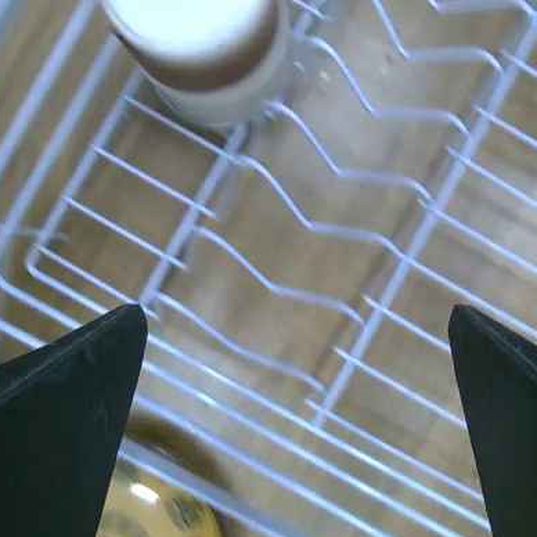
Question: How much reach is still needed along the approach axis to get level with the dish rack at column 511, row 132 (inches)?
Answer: 6.7

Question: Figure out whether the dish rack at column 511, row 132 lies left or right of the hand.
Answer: right

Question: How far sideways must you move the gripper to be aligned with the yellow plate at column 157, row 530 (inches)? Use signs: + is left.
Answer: 3.3

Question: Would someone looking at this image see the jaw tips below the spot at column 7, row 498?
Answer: no

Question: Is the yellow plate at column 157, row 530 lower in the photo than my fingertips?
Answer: yes

